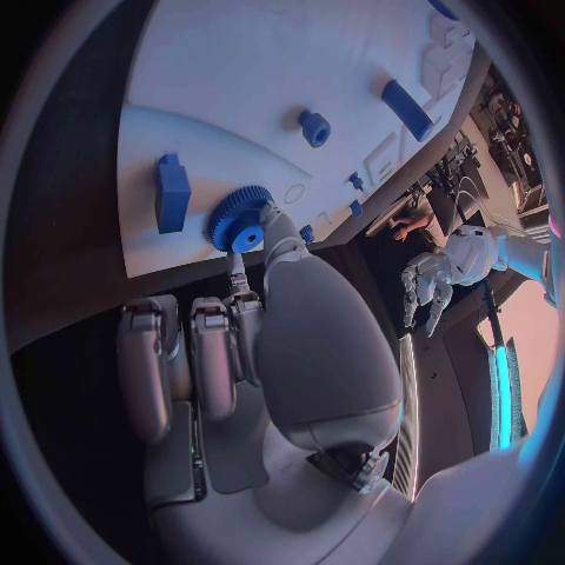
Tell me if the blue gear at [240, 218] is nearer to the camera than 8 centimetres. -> no
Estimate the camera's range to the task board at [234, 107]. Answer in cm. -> 5 centimetres
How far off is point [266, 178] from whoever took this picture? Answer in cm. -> 11 centimetres
